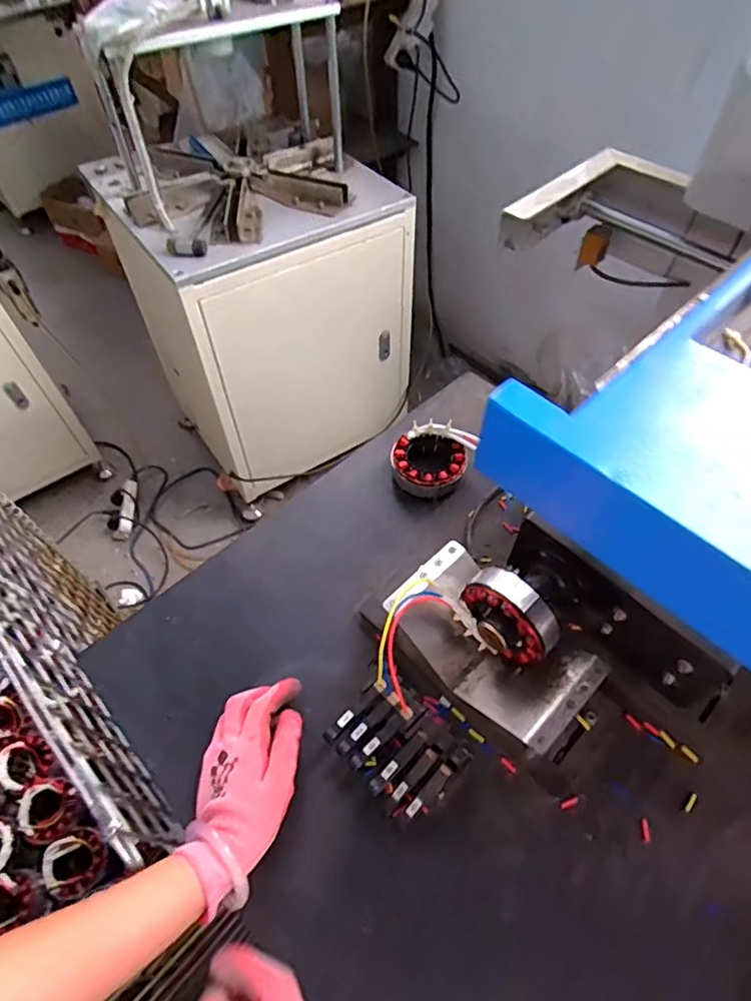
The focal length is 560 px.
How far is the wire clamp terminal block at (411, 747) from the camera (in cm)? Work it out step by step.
Edge pixels: (346, 709), (441, 803)
True span ≈ 11.6 cm
Span in pixels = √((441 − 346)² + (803 − 709)²) = 134 px
Distance = focal length × true span ÷ span in pixels = 560 × 11.6 ÷ 134 = 48.5 cm
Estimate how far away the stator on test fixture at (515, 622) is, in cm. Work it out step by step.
Edge pixels: (473, 576), (546, 657)
True span ≈ 9.4 cm
Span in pixels = √((546 − 473)² + (657 − 576)²) = 109 px
Distance = focal length × true span ÷ span in pixels = 560 × 9.4 ÷ 109 = 48.3 cm
